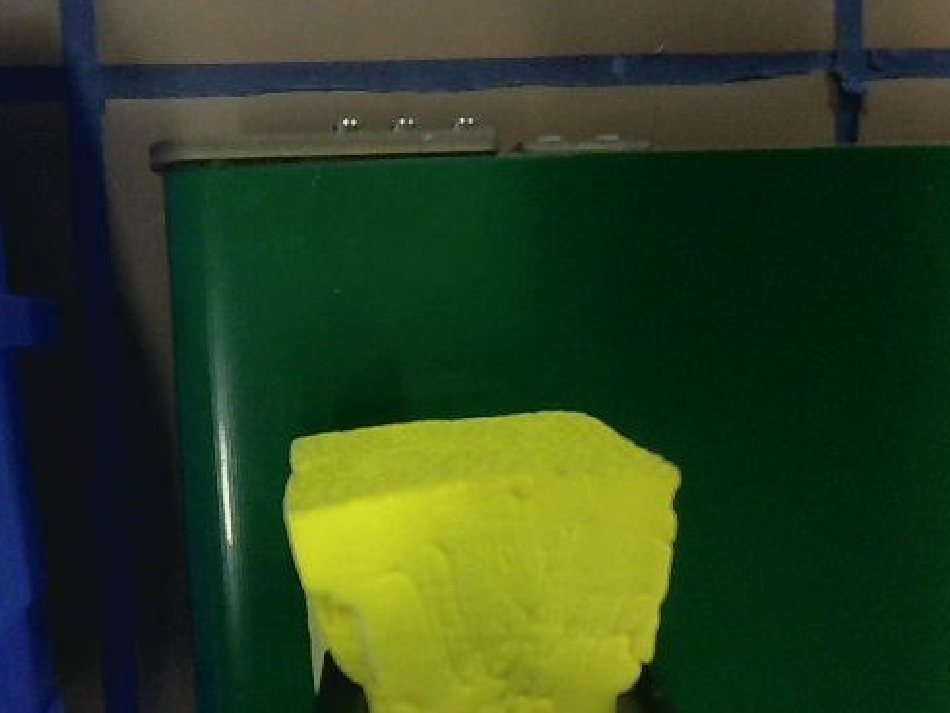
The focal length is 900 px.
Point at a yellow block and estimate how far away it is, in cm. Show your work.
Pixel: (485, 557)
Opposite edges: (320, 627), (656, 627)
Apparent span = 656 - 320 = 336 px
Actual span ≈ 5.2 cm
Distance = focal length × actual span / apparent span = 900 × 5.2 / 336 = 13.9 cm
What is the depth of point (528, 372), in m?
0.21
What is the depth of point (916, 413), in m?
0.23
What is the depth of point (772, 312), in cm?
22.0
